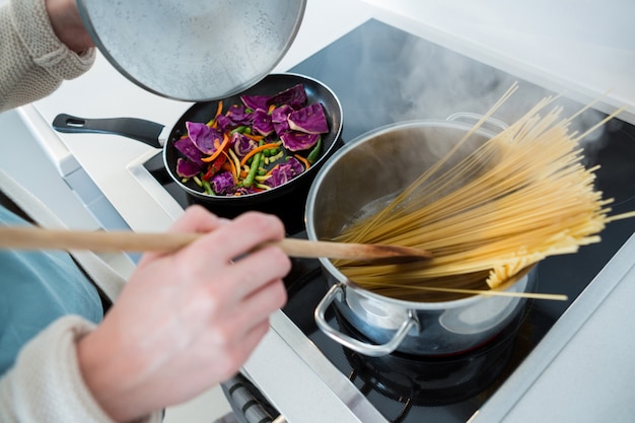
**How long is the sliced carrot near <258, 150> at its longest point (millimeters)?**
around 52 millimeters

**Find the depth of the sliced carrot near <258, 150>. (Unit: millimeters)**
around 927 millimeters

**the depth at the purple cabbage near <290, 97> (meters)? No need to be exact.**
around 0.95 meters

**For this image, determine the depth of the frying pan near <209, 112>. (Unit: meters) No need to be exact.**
around 0.96 meters

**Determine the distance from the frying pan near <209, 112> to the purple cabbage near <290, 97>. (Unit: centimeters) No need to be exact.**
around 11 centimeters

